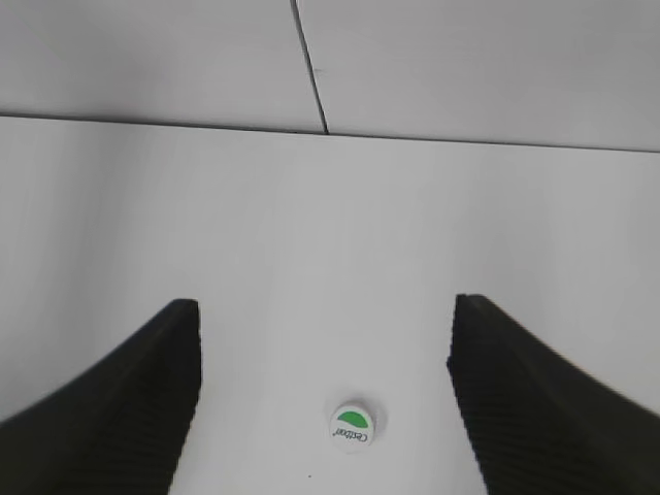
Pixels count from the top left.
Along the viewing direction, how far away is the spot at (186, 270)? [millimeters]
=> 385 mm
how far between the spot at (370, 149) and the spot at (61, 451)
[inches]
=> 14 in
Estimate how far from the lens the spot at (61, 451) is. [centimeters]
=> 6 cm
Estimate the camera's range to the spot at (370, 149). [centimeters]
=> 39 cm
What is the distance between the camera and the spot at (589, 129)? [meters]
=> 0.35 m
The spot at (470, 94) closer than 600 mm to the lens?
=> Yes
